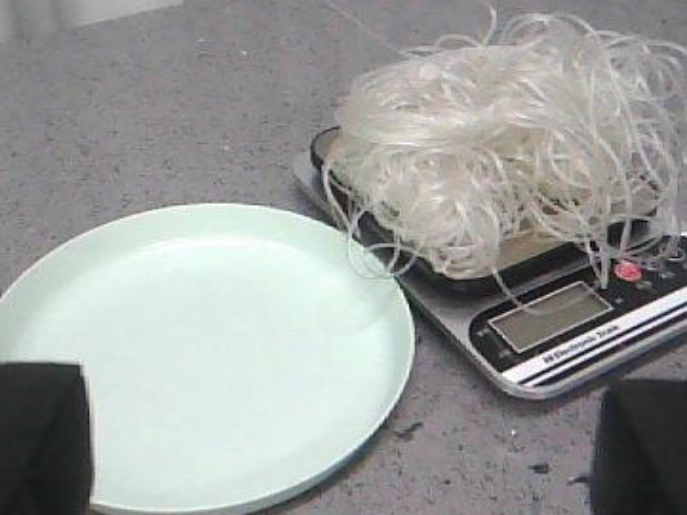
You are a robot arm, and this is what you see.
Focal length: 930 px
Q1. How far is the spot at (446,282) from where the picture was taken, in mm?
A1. 411 mm

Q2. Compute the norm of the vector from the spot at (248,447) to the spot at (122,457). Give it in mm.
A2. 48 mm

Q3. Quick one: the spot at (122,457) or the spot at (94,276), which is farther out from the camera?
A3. the spot at (94,276)

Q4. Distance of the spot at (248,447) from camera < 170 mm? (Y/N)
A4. N

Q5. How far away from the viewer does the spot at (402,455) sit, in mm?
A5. 375 mm

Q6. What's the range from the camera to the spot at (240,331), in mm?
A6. 426 mm

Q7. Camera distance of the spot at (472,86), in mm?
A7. 409 mm

